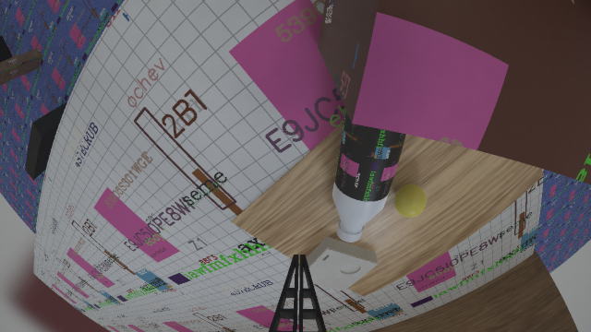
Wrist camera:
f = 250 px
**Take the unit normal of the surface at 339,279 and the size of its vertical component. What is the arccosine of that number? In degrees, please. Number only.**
0

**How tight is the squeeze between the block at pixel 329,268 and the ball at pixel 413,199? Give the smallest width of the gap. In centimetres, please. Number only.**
9.4

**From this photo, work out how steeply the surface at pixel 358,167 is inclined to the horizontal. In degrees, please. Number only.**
32

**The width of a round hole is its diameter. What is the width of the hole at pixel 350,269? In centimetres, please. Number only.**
3.0

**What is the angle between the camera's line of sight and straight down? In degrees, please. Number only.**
32

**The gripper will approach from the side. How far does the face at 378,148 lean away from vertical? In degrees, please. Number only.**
83

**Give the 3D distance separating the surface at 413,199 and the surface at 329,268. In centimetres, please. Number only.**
16.3

